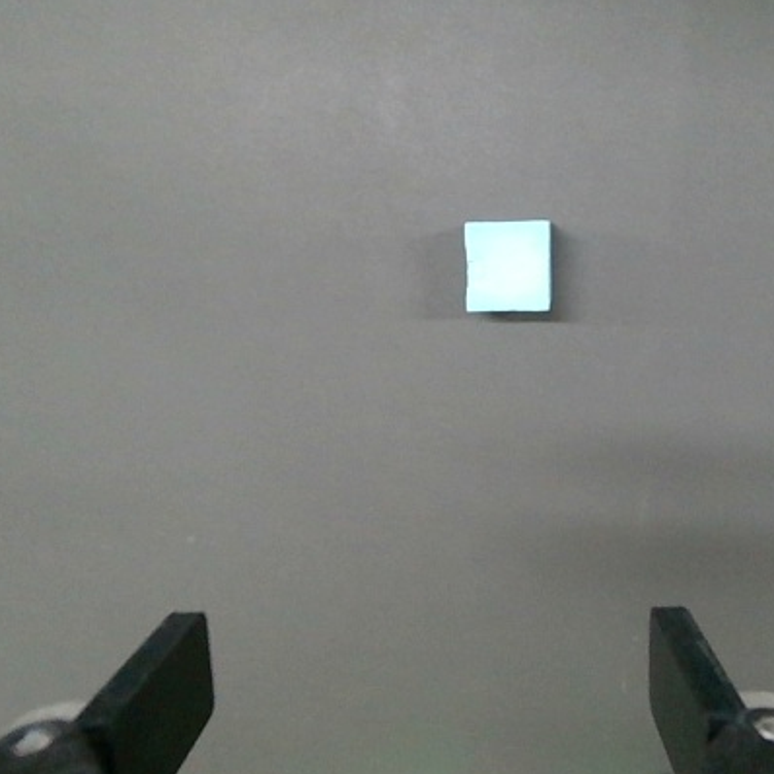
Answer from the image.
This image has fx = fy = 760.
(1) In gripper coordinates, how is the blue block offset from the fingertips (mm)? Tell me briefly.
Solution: Estimate: 28 mm right, 114 mm up and 372 mm forward.
